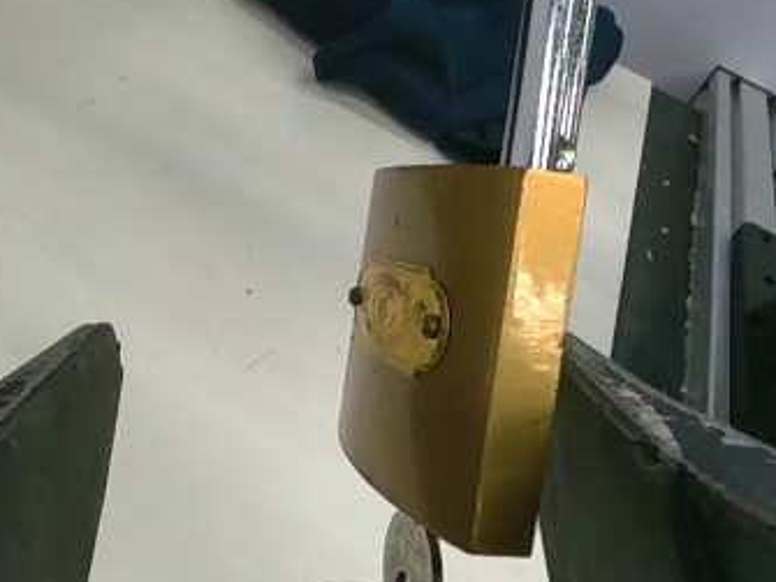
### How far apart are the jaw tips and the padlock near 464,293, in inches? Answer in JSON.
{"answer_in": 1.9}

